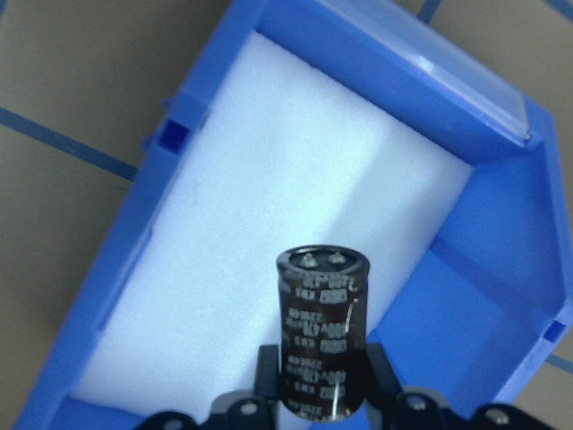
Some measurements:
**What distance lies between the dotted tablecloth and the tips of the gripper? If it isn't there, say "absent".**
absent

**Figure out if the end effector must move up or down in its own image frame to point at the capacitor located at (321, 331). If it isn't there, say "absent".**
Up

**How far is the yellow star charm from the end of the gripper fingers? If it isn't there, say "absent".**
absent

